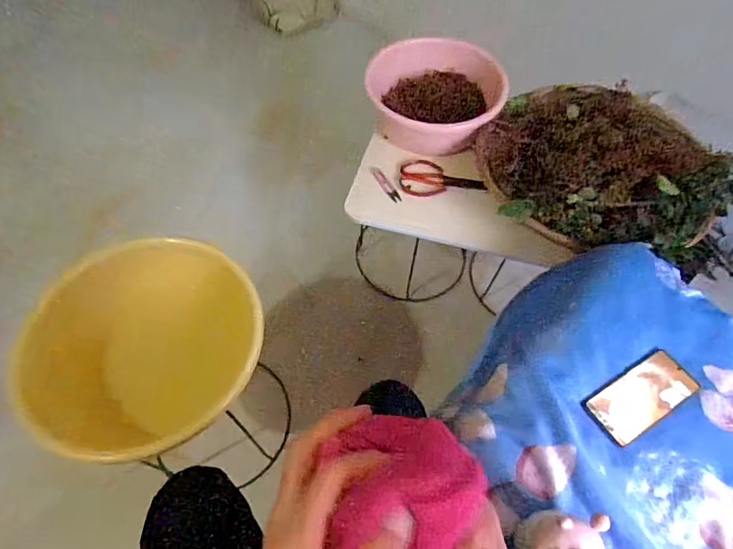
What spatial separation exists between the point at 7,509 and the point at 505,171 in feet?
4.51

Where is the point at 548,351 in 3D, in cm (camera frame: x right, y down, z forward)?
(28.0, 11.7, 70.9)

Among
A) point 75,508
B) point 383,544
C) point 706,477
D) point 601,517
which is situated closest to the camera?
point 383,544

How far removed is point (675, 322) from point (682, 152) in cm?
39.8

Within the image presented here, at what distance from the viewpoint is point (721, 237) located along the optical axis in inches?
52.29

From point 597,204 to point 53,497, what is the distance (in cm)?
139.3

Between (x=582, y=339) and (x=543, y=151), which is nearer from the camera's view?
(x=582, y=339)

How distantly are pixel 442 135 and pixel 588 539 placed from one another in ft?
2.65

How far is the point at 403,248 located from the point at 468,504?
3.888 ft

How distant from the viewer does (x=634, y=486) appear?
0.60 metres

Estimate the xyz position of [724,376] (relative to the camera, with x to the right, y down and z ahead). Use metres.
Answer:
(0.518, 0.147, 0.664)

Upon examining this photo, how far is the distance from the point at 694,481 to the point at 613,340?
209 mm

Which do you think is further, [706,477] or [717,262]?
[717,262]

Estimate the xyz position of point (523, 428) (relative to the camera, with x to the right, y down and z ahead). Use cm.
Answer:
(22.0, 21.4, 64.5)

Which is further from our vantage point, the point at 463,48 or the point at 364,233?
the point at 364,233

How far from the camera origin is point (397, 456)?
27.2 centimetres

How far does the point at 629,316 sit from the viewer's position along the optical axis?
2.413ft

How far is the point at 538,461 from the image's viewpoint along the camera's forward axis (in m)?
0.63

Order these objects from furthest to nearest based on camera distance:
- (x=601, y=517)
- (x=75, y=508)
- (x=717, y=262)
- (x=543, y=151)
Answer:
(x=717, y=262)
(x=75, y=508)
(x=543, y=151)
(x=601, y=517)

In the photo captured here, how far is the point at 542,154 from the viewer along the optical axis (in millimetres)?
991

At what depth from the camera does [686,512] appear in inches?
22.99

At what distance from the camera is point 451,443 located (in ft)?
0.90

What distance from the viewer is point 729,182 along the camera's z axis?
884mm
